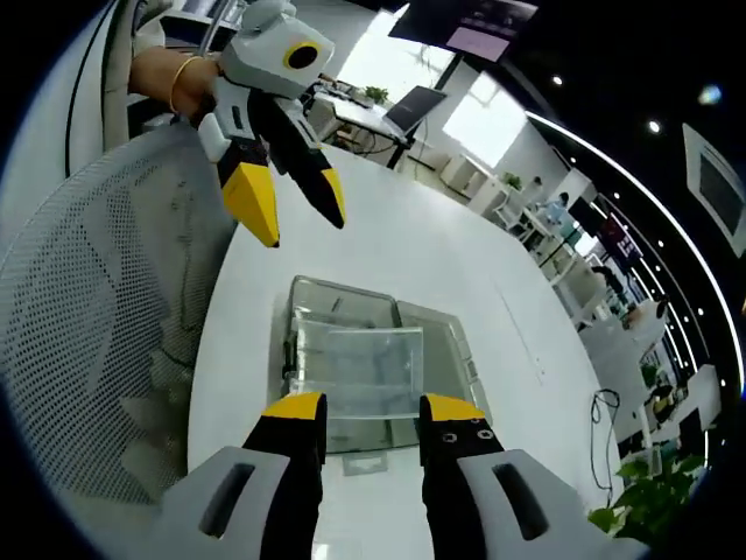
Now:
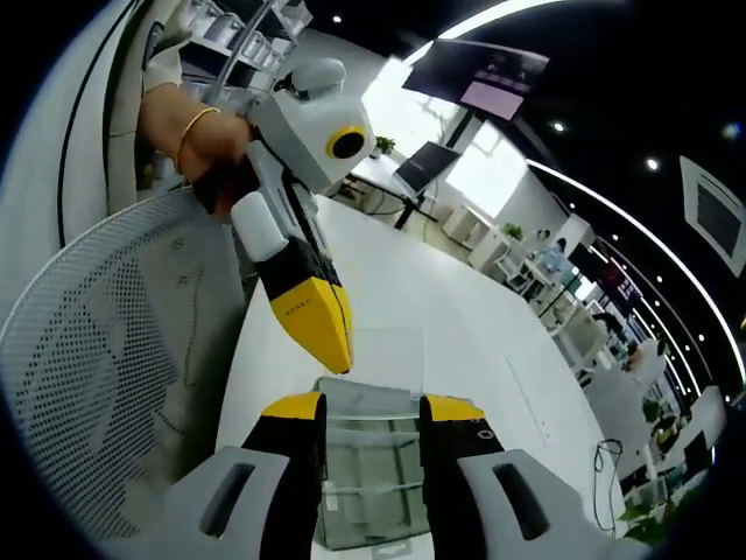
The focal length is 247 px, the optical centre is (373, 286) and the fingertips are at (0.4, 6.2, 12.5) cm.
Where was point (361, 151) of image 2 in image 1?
[316, 62]
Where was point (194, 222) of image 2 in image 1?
[181, 153]
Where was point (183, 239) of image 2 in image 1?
[172, 171]
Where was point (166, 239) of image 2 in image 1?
[157, 170]
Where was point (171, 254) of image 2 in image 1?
[162, 184]
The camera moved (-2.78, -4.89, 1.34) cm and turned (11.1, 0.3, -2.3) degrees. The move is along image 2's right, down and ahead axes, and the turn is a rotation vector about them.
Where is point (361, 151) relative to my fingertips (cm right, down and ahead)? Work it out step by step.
Match in image 1: (316, 62)
Lens distortion: too large to triangulate
Depth ≈ 15.1 cm
Right of the camera ≈ -0.8 cm
Down from the camera ≈ -9.2 cm
Offset = (right, down, depth) - fingertips = (-0.8, -9.2, 15.1) - (0.4, 6.2, 12.5) = (-1.2, -15.4, 2.6) cm
Between the fingers? no
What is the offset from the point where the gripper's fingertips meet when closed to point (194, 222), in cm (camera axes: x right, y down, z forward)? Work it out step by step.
Match in image 1: (181, 153)
Lens distortion: too large to triangulate
Depth ≈ 17.4 cm
Right of the camera ≈ -16.2 cm
Down from the camera ≈ -5.7 cm
Offset = (right, down, depth) - fingertips = (-16.2, -5.7, 17.4) - (0.4, 6.2, 12.5) = (-16.6, -11.9, 4.9) cm
Between the fingers? no
